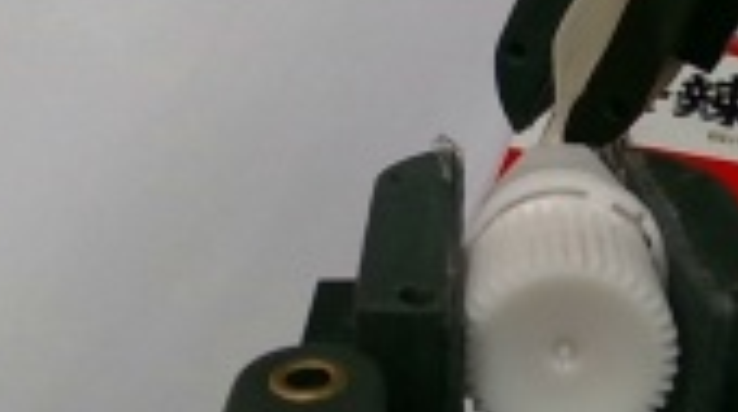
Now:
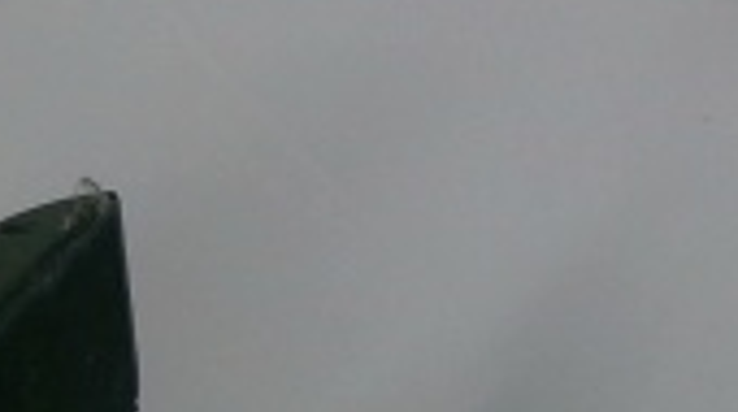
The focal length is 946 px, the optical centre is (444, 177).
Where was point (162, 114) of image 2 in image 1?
out of view
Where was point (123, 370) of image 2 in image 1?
on the gripper
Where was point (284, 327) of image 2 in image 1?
out of view
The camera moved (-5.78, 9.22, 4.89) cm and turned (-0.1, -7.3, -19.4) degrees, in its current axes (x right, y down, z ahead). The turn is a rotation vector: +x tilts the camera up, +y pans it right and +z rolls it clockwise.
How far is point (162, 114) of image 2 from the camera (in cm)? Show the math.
Same point in image 1: out of view, so can't triangulate
Depth by eye ≈ 21.1 cm
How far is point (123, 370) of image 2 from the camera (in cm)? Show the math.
Same point in image 1: it moves with the camera, so can't triangulate
Depth by eye ≈ 9.2 cm
